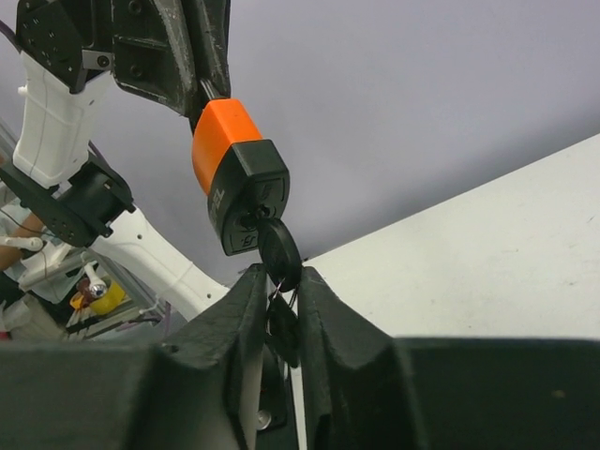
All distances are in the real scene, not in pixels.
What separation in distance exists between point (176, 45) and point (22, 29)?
0.23 m

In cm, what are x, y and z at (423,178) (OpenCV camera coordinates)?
(24.7, -9.3, 82.5)

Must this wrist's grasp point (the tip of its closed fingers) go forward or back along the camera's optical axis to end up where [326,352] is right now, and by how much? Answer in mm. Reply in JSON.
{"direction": "back", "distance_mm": 75}

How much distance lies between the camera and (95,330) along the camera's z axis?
964 millimetres

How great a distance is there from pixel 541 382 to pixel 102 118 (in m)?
0.78

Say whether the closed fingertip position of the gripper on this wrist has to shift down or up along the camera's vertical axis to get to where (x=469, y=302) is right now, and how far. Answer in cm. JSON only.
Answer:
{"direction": "down", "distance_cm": 9.5}

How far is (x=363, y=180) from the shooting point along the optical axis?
810mm

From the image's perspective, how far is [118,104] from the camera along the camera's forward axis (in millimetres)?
683

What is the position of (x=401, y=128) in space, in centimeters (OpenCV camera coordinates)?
(18.9, -17.9, 76.4)

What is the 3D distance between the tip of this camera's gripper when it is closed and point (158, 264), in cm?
40.7

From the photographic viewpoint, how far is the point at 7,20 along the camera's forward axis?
1.952 feet

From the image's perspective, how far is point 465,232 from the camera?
28.21 inches

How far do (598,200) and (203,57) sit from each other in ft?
2.30

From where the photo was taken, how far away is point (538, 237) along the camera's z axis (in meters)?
0.64

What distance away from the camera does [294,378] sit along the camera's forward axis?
2.047 feet

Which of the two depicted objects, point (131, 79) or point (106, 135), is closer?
point (131, 79)

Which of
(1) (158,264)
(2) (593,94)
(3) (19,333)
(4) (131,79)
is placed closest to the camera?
(4) (131,79)

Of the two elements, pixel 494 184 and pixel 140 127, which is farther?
pixel 494 184

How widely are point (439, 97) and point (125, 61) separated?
2.144ft

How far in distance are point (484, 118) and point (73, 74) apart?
0.70m

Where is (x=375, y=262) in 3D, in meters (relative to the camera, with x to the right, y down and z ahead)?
(0.138, 0.070, 0.751)

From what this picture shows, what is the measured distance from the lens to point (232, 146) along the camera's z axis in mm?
131

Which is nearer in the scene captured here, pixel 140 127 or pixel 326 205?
pixel 140 127

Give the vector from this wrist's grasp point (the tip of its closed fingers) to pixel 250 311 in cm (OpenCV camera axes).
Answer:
(-0.5, 0.3, -5.1)

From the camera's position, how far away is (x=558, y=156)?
0.77 meters

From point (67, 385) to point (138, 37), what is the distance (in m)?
0.21

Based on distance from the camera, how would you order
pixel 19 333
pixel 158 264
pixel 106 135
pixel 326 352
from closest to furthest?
pixel 326 352, pixel 158 264, pixel 106 135, pixel 19 333
